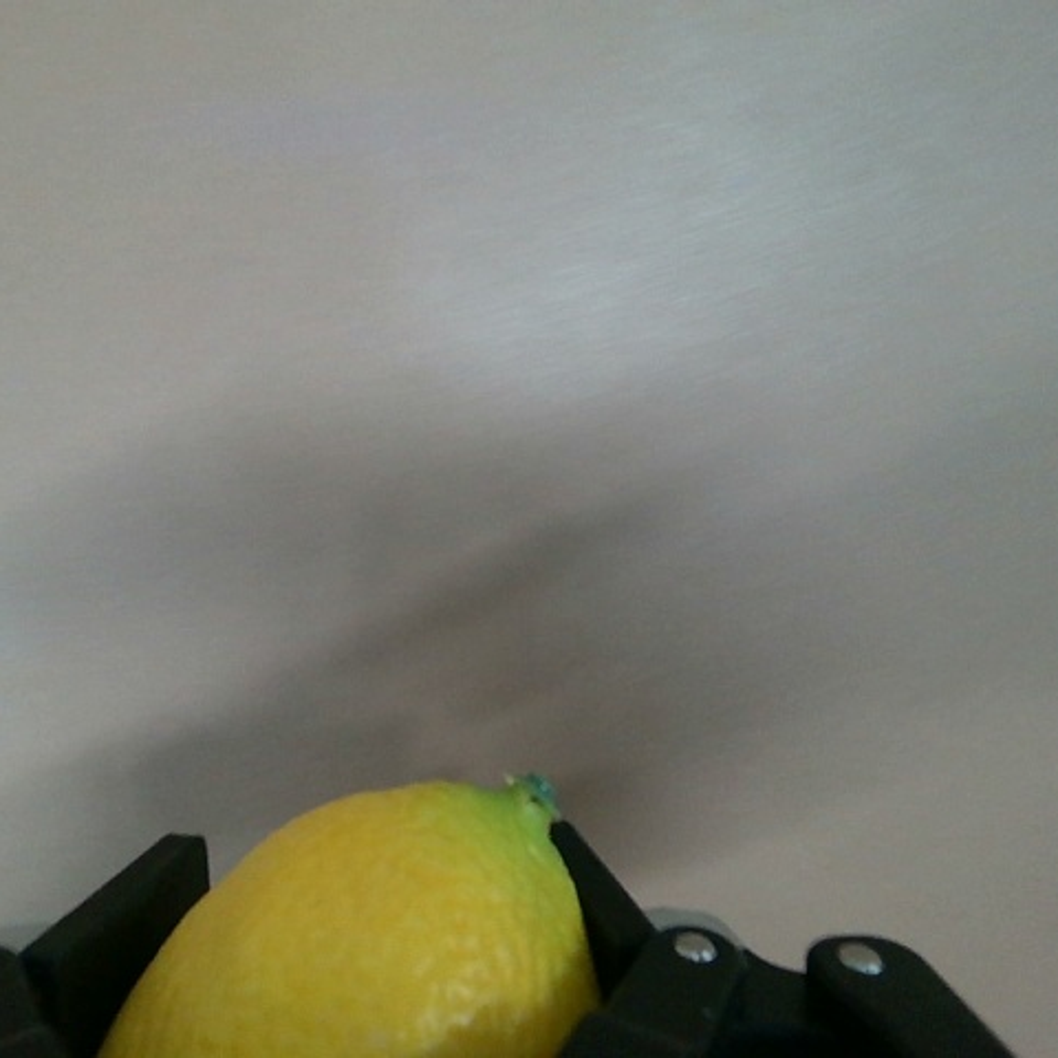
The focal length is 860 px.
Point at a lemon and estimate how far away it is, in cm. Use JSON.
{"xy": [404, 924], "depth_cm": 10.3}
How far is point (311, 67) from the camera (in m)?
0.174
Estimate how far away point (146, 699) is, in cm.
19.8
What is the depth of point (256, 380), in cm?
18.5
